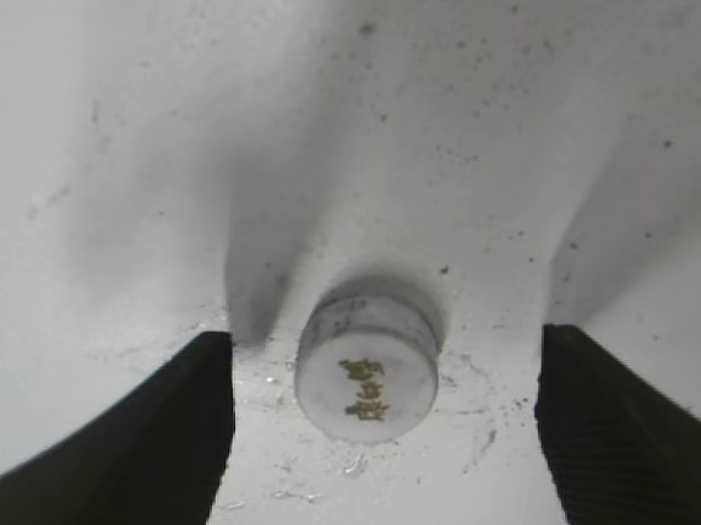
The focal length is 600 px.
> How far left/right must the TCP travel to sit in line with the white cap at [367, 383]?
left 4mm
